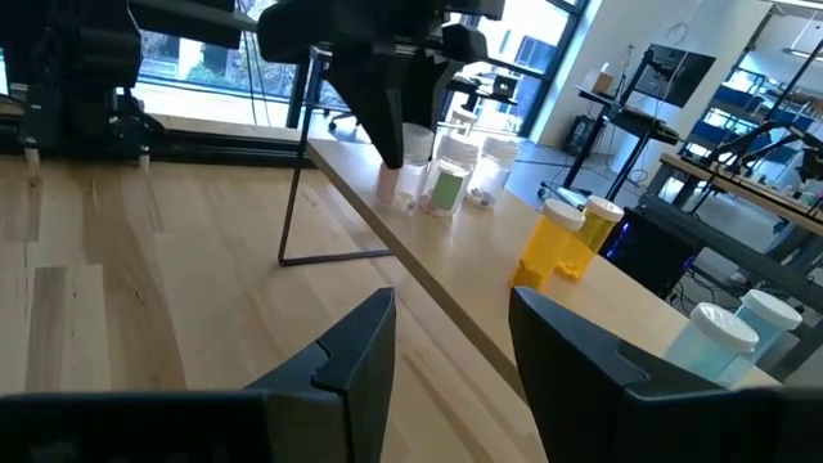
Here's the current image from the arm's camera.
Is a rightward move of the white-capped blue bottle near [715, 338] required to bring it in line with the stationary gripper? no
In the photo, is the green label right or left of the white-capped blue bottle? left
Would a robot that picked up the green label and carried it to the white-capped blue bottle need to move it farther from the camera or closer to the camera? closer
